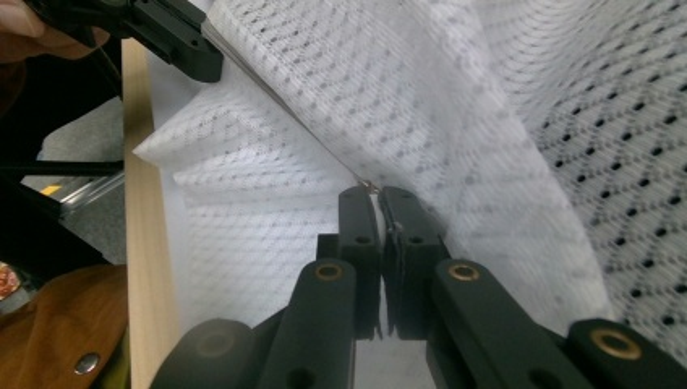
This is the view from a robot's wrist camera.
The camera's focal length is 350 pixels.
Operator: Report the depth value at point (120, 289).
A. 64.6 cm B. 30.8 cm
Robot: B. 30.8 cm
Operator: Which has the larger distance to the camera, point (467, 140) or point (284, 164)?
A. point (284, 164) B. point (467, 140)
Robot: A. point (284, 164)
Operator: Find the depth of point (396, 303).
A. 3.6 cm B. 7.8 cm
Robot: B. 7.8 cm
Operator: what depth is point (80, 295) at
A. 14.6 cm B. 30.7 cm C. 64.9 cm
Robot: B. 30.7 cm
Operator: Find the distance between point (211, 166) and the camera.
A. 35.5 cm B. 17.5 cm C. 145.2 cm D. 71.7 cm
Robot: B. 17.5 cm
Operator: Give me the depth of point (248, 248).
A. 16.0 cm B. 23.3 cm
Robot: A. 16.0 cm
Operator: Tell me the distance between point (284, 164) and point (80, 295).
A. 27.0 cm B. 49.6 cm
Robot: A. 27.0 cm
